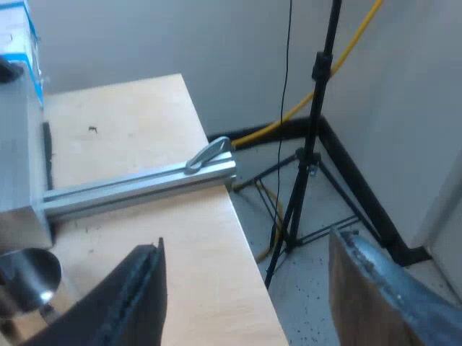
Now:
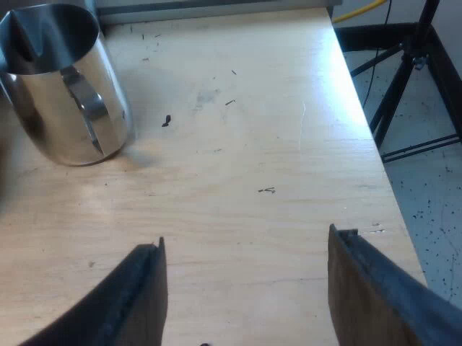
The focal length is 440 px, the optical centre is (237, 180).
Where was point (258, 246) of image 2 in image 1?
out of view
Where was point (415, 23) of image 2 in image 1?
[309, 118]
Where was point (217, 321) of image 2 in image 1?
out of view
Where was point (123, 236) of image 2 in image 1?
out of view
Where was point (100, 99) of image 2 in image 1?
hidden
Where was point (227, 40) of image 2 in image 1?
[153, 223]
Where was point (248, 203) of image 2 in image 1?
out of view
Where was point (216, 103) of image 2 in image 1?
hidden
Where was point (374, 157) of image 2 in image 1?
[271, 310]
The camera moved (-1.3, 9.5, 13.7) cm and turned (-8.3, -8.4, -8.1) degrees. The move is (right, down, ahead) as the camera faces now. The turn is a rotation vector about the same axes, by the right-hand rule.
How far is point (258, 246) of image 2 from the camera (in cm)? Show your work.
Match in image 1: out of view, so can't triangulate
Estimated depth: about 29.6 cm
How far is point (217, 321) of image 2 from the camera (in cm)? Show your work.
Match in image 1: out of view, so can't triangulate
Estimated depth: about 26.9 cm
